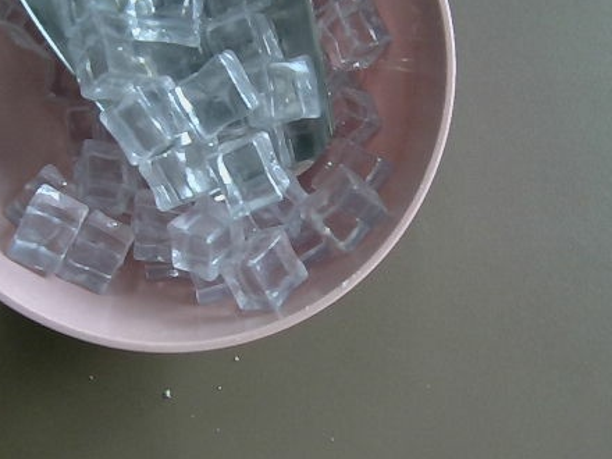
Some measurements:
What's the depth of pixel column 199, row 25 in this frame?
Around 229 millimeters.
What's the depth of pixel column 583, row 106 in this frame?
Around 333 millimeters.
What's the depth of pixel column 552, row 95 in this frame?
Around 332 millimeters.
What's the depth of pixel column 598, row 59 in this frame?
Around 335 millimeters.
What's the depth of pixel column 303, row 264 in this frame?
Around 251 millimeters.
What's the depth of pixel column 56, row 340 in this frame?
Around 307 millimeters.
